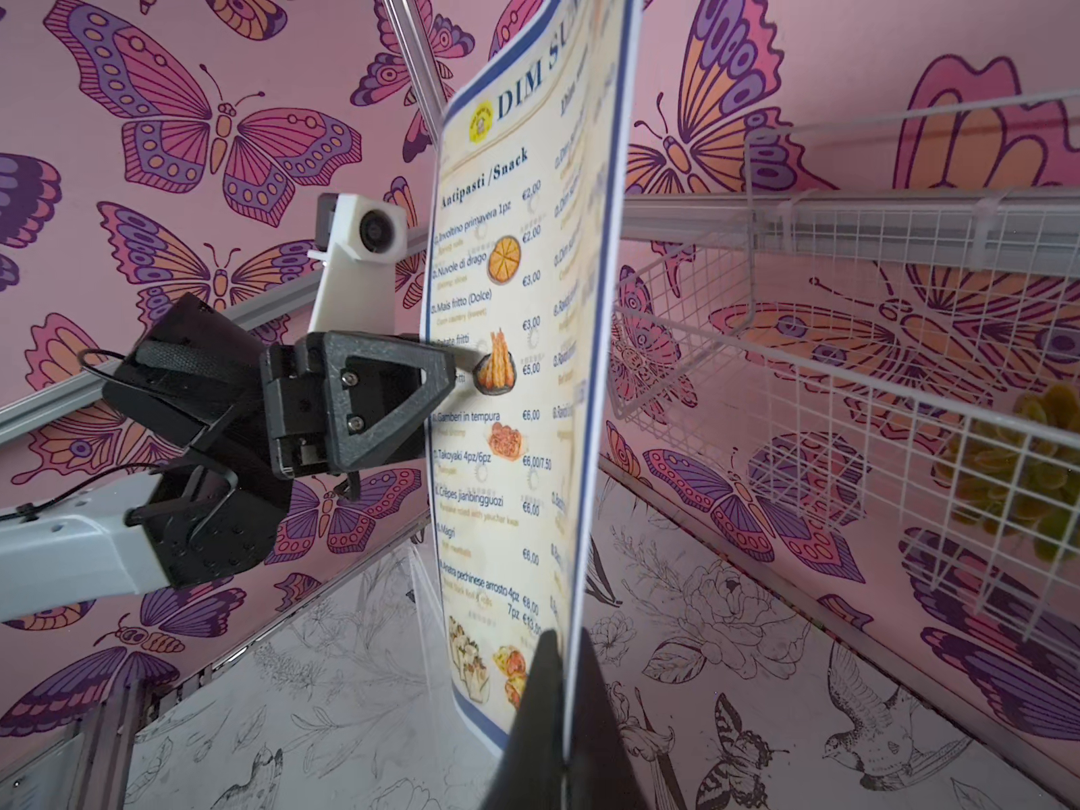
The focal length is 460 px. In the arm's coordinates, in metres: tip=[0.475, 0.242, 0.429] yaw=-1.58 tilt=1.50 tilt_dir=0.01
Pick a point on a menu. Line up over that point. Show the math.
Menu: pixel (534, 130)
Going straight down, the gripper lands at: (564, 657)
Error right in the image: about 0.011 m, ignoring height (the point only appears left of the landing spot because of the viewpoint)
Error up in the image: about 0.120 m
Image right, in the arm's axes = (cos(yaw), sin(yaw)) = (cos(-1.58), sin(-1.58)) = (-0.009, -1.000)
Image up, in the arm's axes = (-sin(yaw), cos(yaw)) = (1.000, -0.009)
Move = error right * image right + error up * image up = 0.011 * (-0.009, -1.000) + 0.120 * (1.000, -0.009) = (0.120, -0.012) m
New position = tip + move = (0.475, 0.242) + (0.120, -0.012) = (0.595, 0.230) m
Distance to move = sqrt(0.120^2 + (-0.012)^2) = 0.121 m
Already lined up (within 0.02 m)? 0.121 >= 0.02, so no
